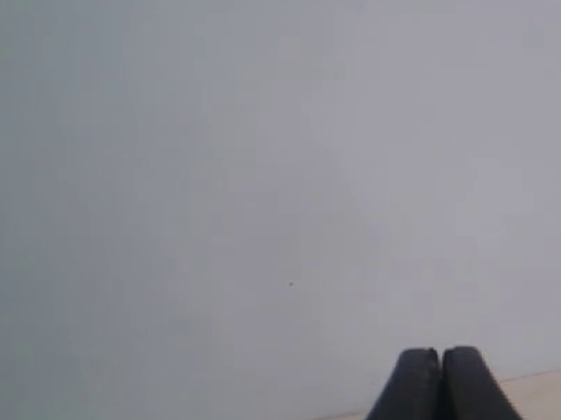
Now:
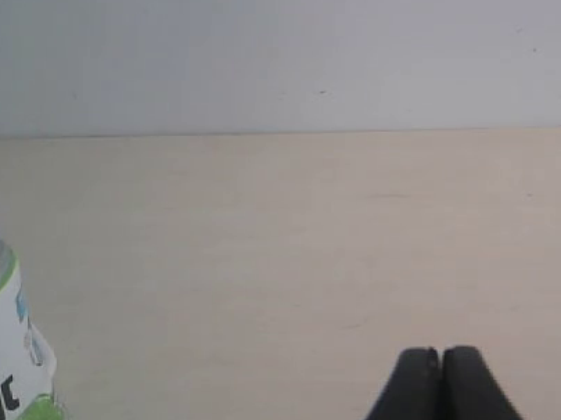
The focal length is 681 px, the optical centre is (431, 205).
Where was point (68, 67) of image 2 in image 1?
[185, 391]
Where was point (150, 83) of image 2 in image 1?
[255, 391]
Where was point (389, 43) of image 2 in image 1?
[459, 313]
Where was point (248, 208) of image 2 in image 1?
out of view
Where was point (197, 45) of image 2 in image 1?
[292, 350]
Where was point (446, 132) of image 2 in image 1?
[528, 382]
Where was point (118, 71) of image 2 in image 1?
[227, 386]
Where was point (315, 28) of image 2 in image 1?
[391, 314]
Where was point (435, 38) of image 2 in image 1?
[499, 300]
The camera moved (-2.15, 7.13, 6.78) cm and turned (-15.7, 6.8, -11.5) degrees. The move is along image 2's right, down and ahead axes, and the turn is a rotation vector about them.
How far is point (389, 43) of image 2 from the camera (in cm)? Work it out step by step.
Match in image 1: (459, 313)
Lens distortion: small
Without the rotation = (459, 313) rotated by (15.7, -6.8, 11.5) degrees = (375, 121)
Disparity in y = 121 - 43 = 78 px
Pixels from centre = 121 - 205 = -84 px
Depth = (focal length × move down - pixels from centre × move ahead) / disparity = (681 × 7.13 - (-84) × 6.78) / 78 = (4855.53 - (-569.52)) / 78 = 5425.05 / 78 = 69.6 cm
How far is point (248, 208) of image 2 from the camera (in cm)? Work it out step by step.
Match in image 1: out of view, so can't triangulate
Estimated depth ≈ 60.9 cm
